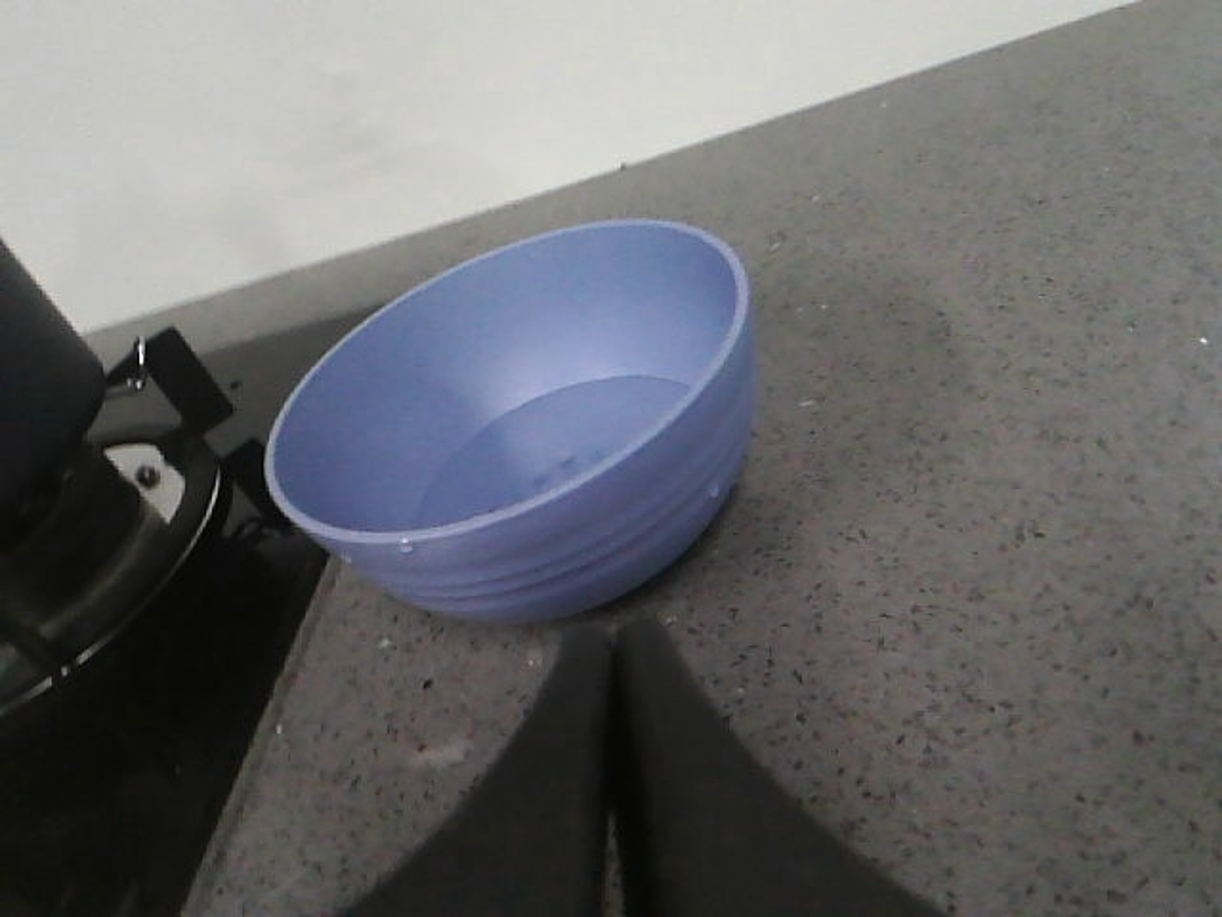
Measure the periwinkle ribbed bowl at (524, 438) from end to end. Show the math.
Real span ≈ 11.9 cm
Opposite edges: (319, 540), (749, 325)
Span in pixels = √((749 − 319)² + (540 − 325)²) = 481 px
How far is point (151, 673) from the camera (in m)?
0.33
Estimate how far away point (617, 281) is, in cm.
32.4
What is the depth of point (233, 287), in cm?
61.8
